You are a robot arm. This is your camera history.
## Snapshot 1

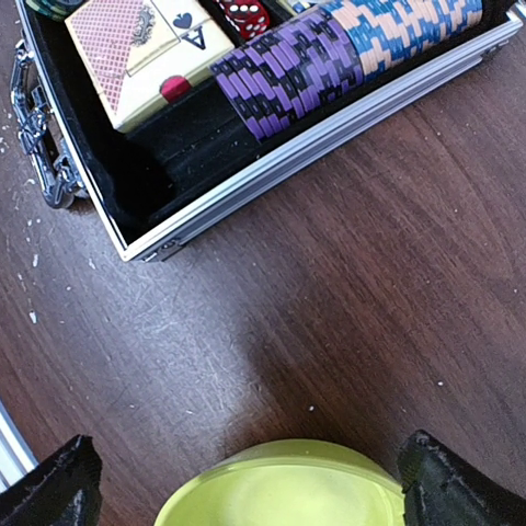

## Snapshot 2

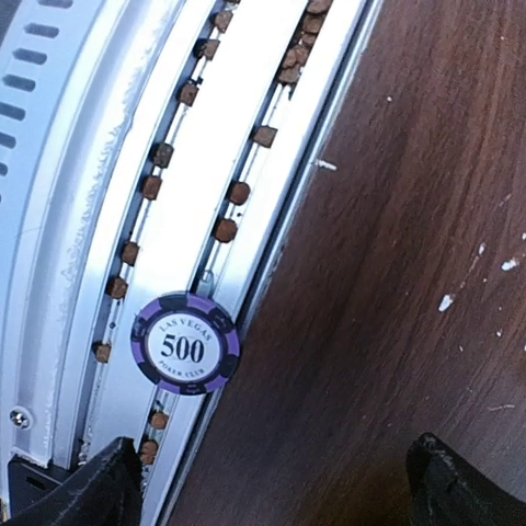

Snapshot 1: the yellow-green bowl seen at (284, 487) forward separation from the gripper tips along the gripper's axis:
1.4 inches
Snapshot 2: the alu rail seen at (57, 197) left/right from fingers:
3.1 inches to the left
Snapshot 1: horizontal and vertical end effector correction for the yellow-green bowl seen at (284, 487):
0.7 inches to the right, 2.9 inches down
